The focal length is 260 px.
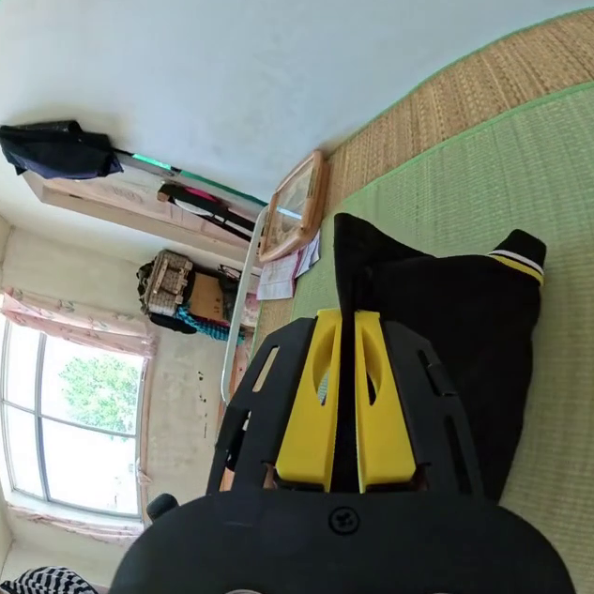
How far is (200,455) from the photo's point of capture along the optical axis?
2538mm

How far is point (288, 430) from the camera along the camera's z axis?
2.68 inches

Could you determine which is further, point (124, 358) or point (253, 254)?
point (124, 358)

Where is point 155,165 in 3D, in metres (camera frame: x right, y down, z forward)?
(-0.656, -0.588, 1.045)

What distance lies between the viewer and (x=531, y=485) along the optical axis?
0.156m

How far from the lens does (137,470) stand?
2.280 m

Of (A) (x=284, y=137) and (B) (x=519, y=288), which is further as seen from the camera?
(A) (x=284, y=137)

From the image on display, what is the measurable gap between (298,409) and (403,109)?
0.737 metres

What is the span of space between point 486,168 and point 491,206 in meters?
0.076

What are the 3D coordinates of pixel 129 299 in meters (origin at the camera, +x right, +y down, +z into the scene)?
(-1.741, 0.000, 2.476)

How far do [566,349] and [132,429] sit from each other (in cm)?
336.7

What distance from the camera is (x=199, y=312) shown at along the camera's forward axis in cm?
220.3

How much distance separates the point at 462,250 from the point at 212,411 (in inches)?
115.09

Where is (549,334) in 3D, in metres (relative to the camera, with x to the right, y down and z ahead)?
(0.272, 0.036, 0.197)

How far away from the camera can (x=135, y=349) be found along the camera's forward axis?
7.909 feet

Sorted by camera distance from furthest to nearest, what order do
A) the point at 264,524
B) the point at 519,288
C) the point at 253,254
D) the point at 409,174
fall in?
1. the point at 253,254
2. the point at 409,174
3. the point at 519,288
4. the point at 264,524

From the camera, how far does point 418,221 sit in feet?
1.388

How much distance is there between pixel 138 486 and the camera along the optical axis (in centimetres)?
222.6

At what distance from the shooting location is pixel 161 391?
251.0cm

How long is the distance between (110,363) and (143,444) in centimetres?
90.7

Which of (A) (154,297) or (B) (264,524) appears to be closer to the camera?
(B) (264,524)

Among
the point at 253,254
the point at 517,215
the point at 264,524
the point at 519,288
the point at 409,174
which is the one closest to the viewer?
the point at 264,524
